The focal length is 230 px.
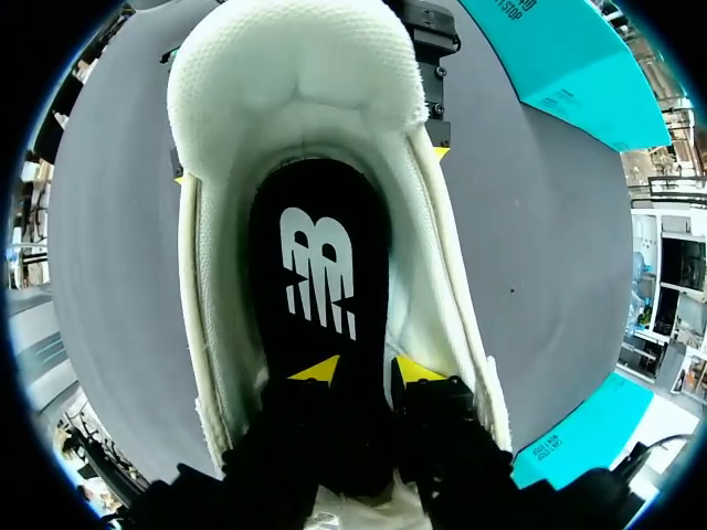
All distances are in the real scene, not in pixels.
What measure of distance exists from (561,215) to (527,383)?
6.63 inches

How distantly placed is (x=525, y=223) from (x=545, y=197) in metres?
0.040

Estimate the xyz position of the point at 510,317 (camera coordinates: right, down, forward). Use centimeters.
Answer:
(11.4, 3.6, 15.8)

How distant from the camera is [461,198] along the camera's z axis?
140 millimetres

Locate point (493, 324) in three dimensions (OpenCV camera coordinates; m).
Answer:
(0.095, 0.040, 0.156)

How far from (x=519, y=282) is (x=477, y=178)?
0.284 ft

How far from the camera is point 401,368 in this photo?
0.314ft

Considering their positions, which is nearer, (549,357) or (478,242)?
(478,242)

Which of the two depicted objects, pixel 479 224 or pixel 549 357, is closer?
pixel 479 224

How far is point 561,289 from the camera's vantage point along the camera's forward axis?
167mm

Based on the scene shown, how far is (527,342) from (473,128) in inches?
7.25

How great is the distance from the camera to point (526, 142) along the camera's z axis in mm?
143

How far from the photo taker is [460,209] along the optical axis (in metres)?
0.140

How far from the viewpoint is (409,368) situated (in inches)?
3.74

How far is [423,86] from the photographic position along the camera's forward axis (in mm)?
78

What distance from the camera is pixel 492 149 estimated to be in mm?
139

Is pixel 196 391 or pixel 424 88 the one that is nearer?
pixel 424 88

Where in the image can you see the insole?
(320,265)
